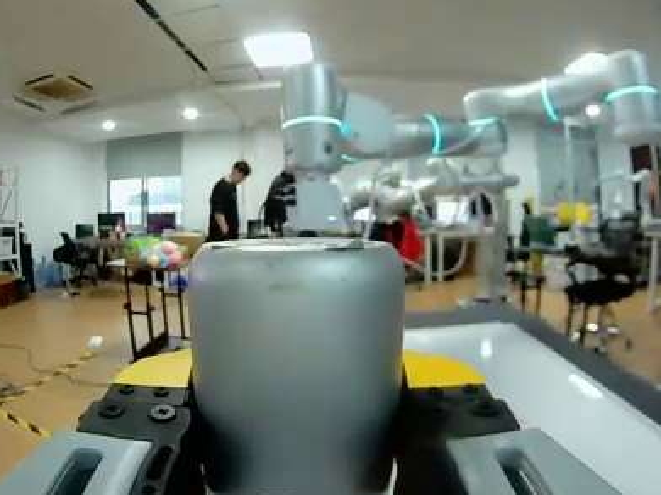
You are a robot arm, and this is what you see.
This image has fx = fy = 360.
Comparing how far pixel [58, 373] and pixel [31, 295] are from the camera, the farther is pixel [31, 295].
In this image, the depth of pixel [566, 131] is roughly thirteen feet.
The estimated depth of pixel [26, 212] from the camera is twelve feet.
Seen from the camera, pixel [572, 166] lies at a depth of thirteen feet.
